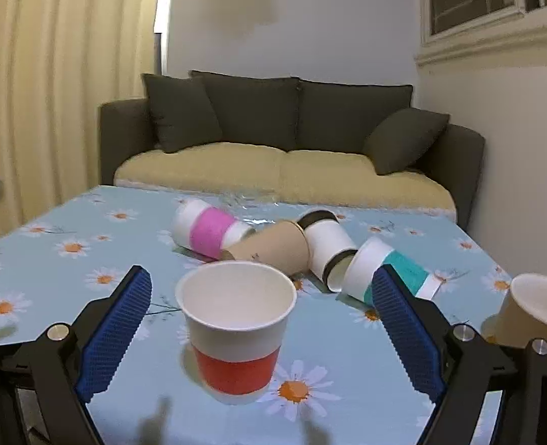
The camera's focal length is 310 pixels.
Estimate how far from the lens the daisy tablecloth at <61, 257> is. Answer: 34.2 centimetres
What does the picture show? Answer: A gripper's two fingers reach over a table with a light blue daisy-patterned cloth and several coloured cups, with furniture behind.
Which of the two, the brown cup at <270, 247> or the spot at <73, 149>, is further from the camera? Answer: the spot at <73, 149>
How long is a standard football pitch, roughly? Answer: About 105 metres
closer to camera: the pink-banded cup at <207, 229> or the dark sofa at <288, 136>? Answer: the pink-banded cup
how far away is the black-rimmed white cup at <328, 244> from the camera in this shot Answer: 33.9 centimetres
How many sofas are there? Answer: There is one sofa.
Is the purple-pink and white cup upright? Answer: No, on its side
